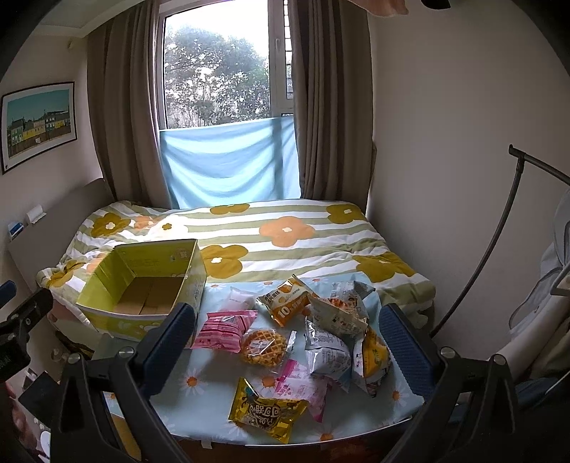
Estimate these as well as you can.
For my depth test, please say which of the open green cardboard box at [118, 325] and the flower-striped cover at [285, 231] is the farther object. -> flower-striped cover
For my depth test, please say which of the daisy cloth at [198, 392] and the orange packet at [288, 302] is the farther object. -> orange packet
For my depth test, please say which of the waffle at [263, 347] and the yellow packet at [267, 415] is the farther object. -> waffle
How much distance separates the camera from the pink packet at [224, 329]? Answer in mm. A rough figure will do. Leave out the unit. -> 370
